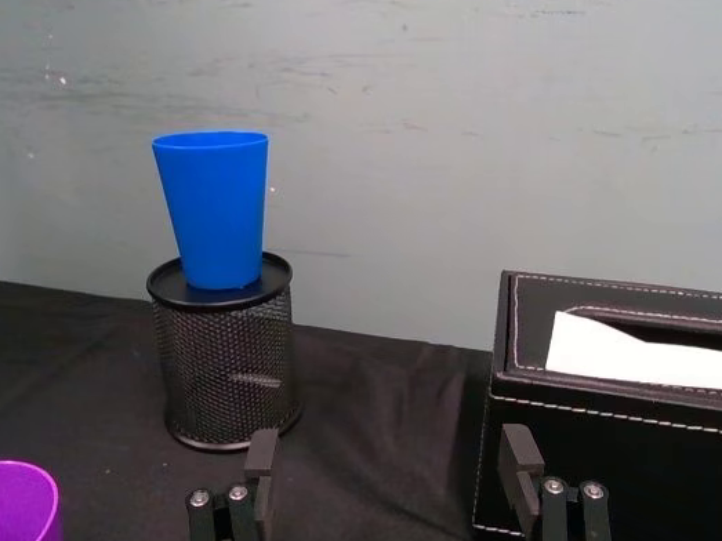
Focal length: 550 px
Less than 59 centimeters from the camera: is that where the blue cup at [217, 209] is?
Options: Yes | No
Yes
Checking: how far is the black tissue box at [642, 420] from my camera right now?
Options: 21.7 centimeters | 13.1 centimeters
21.7 centimeters
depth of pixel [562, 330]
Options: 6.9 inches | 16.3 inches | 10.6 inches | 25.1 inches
10.6 inches
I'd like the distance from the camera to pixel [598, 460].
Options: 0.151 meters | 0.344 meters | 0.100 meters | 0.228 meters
0.228 meters
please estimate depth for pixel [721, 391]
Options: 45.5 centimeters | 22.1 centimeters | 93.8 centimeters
22.1 centimeters
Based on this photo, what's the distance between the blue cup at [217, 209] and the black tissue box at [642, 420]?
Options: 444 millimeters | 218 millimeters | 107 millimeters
218 millimeters
